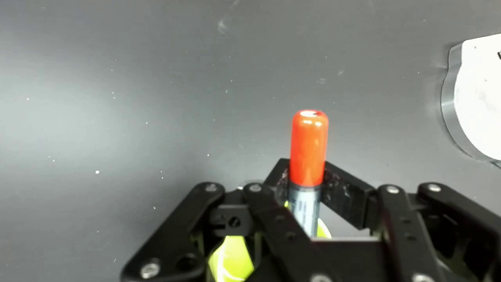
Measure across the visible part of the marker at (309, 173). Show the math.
Real size ≈ 1.7 cm
Opposite edges: (289, 172), (323, 174)
Size in pixels = √((323 - 289)² + (174 - 172)²) = 34 px
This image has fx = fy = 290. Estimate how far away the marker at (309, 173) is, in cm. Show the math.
Distance from the camera = focal length × real size / size in pixels = 290 × 1.7 / 34 = 14.5 cm
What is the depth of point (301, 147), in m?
0.14
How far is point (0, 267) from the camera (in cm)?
23.1
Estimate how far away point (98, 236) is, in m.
0.25
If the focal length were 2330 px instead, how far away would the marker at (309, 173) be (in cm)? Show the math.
Distance from the camera = focal length × real size / size in pixels = 2330 × 1.7 / 34 = 116.5 cm
